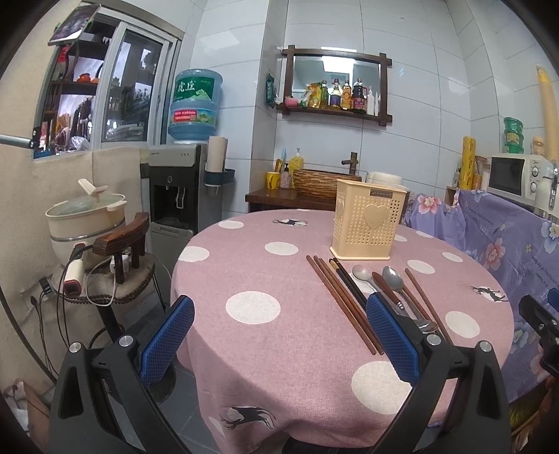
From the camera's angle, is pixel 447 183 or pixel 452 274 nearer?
pixel 452 274

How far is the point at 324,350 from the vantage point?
199 millimetres

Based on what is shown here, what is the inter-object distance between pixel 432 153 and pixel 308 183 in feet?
3.18

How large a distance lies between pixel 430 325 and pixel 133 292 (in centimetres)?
61.0

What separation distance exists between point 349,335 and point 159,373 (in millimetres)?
212

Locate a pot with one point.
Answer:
(86, 217)

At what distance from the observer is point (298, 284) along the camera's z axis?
324 millimetres

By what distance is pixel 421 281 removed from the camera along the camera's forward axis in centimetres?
33.9

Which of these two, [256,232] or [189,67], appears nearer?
[256,232]

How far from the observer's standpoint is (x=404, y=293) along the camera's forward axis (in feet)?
0.99

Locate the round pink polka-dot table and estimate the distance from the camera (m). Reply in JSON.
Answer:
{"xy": [252, 265], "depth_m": 0.370}

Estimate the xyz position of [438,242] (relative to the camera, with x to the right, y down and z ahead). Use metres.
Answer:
(0.524, 0.027, 0.568)

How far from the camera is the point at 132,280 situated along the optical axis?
0.45 meters

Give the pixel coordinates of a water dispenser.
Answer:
[178, 182]

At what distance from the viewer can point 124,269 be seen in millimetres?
450

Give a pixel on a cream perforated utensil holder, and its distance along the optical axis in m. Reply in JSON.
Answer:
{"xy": [369, 220], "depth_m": 0.391}

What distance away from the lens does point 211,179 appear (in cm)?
92.3

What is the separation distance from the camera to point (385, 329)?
83 millimetres

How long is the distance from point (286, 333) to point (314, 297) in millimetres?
86

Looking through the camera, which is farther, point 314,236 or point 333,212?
point 333,212

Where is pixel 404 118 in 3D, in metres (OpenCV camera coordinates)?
(0.838, -0.780, 1.115)
